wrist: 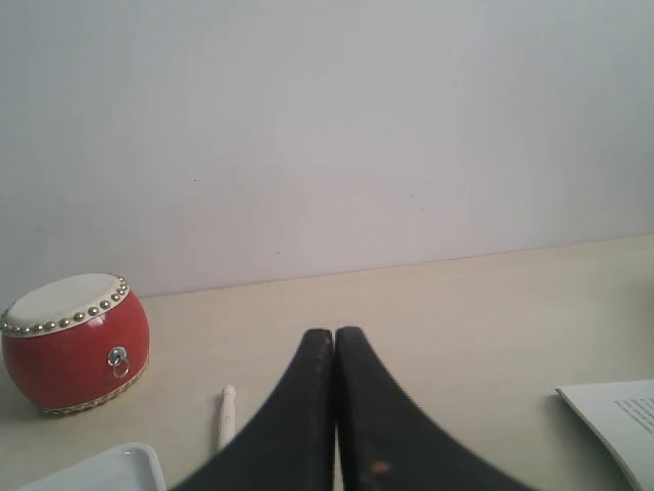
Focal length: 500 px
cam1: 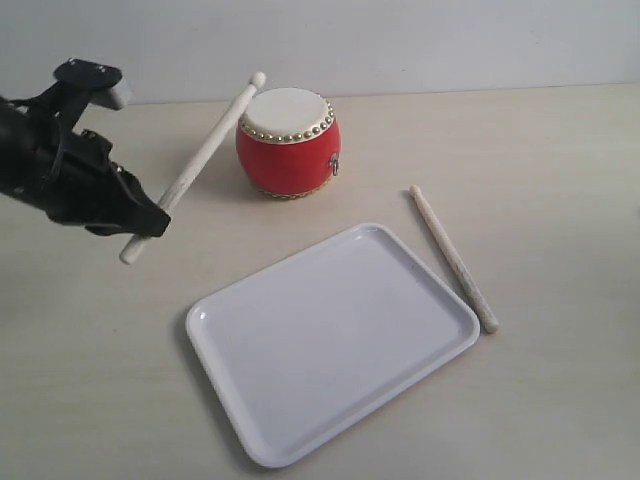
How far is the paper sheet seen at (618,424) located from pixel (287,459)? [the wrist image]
~39.7 centimeters

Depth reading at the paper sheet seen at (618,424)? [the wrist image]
~37.6 centimeters

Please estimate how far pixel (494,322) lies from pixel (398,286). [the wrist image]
~13.9 centimeters

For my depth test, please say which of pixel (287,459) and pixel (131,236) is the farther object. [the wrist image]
Pixel (131,236)

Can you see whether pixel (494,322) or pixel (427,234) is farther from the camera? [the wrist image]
Pixel (427,234)

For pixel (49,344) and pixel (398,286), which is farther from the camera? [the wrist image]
Pixel (398,286)

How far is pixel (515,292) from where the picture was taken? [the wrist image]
~59.0 centimeters

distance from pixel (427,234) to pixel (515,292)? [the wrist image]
~14.5 centimeters

